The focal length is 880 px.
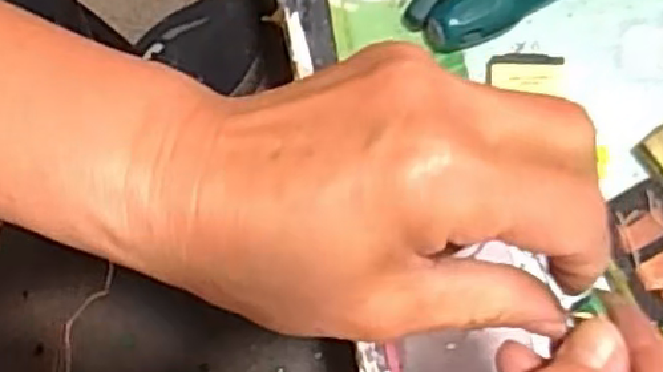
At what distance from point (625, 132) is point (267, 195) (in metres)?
0.309

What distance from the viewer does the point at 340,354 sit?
2.430 feet

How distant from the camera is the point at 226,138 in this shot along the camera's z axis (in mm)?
236

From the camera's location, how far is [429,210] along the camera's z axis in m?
0.209

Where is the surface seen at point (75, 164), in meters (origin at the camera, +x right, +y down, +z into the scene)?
(-0.069, -0.006, 0.238)

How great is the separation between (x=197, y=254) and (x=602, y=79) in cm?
31.8

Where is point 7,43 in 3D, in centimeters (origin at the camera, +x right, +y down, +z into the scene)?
(-9.4, -4.2, 25.4)

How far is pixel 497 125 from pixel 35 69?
0.131 m

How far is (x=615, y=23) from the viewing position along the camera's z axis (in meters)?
0.484

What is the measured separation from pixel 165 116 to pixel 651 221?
29.5cm

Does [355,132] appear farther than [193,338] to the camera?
No

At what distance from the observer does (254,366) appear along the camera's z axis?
74.7 centimetres

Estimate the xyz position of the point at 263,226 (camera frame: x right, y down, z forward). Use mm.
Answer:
(-17, 10, 221)

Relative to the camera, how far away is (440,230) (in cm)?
21.2

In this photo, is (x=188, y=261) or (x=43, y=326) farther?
(x=43, y=326)

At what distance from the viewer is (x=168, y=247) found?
0.772 ft

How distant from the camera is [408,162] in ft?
0.681

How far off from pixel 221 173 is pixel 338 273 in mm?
40

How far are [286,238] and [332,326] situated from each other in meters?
0.032

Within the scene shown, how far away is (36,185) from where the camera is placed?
23.9cm
